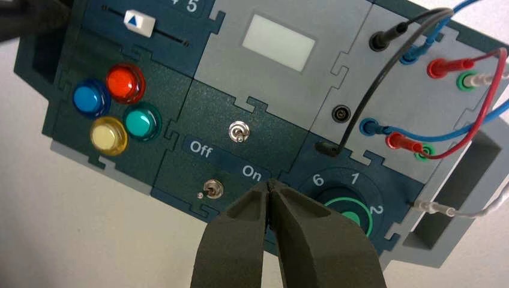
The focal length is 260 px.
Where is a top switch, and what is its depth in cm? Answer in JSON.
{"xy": [239, 131], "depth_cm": 20.4}
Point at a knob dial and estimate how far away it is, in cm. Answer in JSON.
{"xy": [351, 207], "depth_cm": 18.7}
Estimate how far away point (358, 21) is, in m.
0.182
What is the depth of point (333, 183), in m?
0.205
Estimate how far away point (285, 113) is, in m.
0.199
